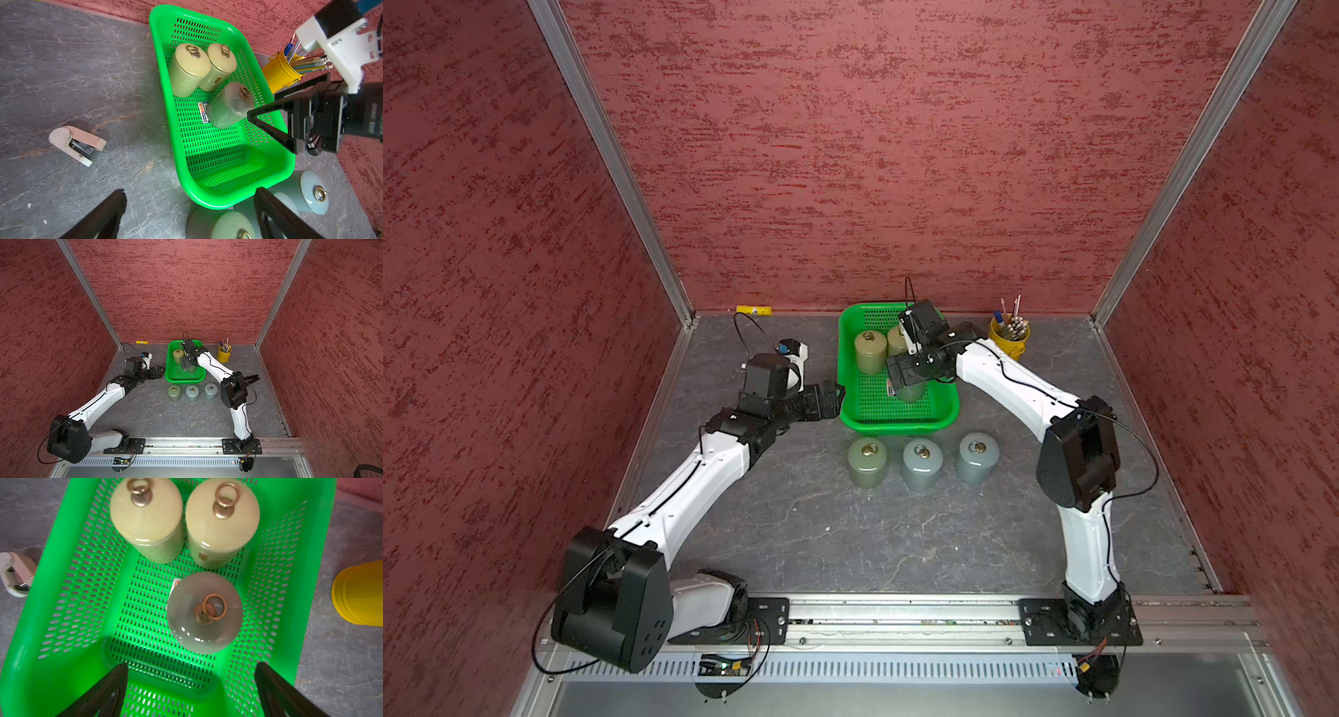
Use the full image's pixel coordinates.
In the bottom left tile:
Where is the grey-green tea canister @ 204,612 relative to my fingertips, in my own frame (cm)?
1.4 cm to the right, 1.6 cm up, 4.8 cm forward
